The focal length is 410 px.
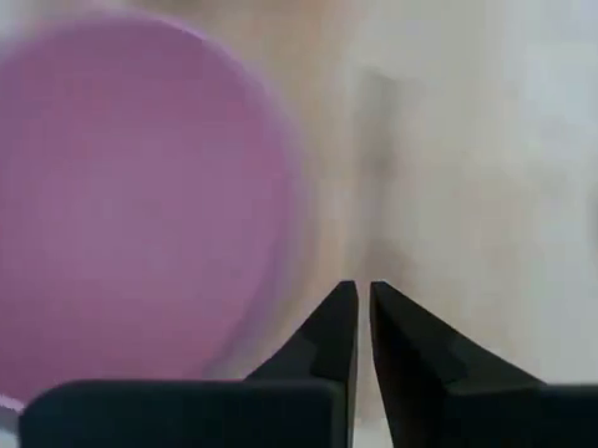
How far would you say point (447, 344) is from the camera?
68mm

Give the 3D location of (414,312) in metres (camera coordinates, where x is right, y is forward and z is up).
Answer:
(0.024, 0.083, -0.019)

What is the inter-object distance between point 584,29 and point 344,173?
16.0 cm

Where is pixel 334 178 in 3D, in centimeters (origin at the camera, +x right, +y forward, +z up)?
(2.1, 23.1, 2.6)

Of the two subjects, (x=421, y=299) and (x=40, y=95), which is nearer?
(x=40, y=95)

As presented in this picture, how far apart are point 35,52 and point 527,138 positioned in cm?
24.0

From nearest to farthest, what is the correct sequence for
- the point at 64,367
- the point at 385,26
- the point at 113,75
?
the point at 64,367, the point at 113,75, the point at 385,26

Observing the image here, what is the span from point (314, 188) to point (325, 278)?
0.051m

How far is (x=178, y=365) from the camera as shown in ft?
0.471

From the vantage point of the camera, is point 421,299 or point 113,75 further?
point 421,299

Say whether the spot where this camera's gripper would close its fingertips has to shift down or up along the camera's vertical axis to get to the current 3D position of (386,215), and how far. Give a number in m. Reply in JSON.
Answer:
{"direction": "up", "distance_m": 0.024}

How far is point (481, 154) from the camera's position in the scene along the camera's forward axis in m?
0.220

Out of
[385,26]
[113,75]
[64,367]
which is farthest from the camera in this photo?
[385,26]

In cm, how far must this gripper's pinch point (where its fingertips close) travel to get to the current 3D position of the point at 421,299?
12.0

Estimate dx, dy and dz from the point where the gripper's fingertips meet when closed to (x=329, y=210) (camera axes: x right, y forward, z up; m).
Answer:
(0.000, 0.121, 0.027)

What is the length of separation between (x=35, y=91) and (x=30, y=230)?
0.059 meters

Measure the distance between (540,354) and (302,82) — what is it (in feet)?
0.658

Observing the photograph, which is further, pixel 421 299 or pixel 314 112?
pixel 314 112

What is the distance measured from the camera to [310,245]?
22.8 centimetres

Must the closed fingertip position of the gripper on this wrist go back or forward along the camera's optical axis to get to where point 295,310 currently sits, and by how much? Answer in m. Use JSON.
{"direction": "forward", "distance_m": 0.117}

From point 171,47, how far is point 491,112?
0.557ft

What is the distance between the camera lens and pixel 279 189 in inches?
5.93

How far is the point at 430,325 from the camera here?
0.249 feet

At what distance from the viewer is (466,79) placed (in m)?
0.226

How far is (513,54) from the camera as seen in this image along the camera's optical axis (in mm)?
224

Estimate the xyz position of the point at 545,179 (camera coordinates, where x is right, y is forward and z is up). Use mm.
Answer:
(135, 213, 24)

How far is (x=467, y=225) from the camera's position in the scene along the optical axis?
0.216 m
